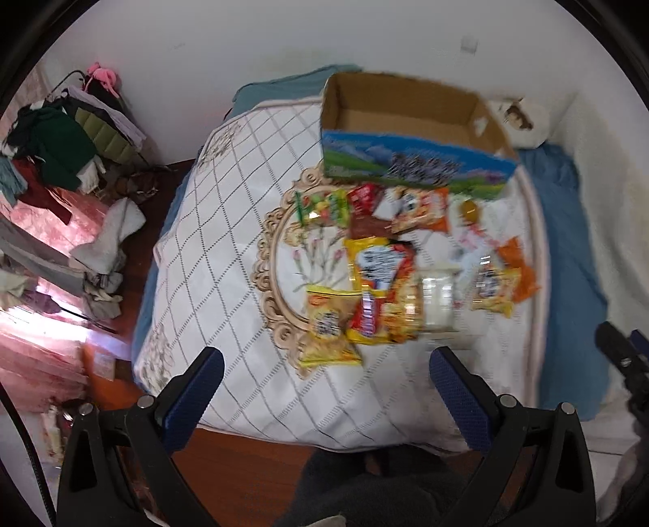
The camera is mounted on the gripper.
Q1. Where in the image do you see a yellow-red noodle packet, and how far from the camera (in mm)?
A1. (x=381, y=284), 360 mm

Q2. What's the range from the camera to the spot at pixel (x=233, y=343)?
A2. 372 mm

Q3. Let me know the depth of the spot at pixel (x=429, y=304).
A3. 346 mm

